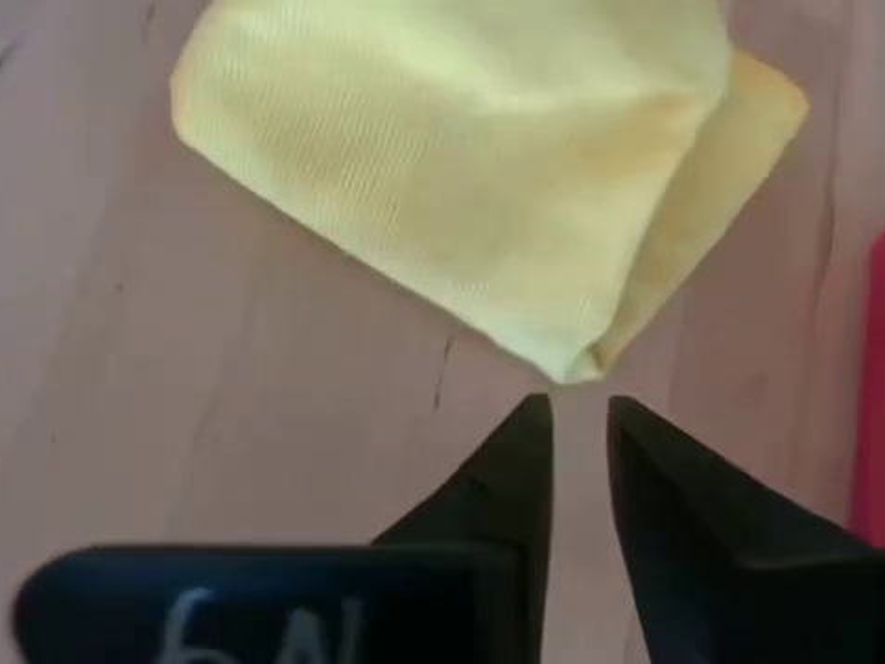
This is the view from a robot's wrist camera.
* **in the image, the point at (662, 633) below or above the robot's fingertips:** Below
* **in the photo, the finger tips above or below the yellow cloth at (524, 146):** Below
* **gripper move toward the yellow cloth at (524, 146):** Left: 0.007 m, then up: 0.044 m, then forward: 0.107 m
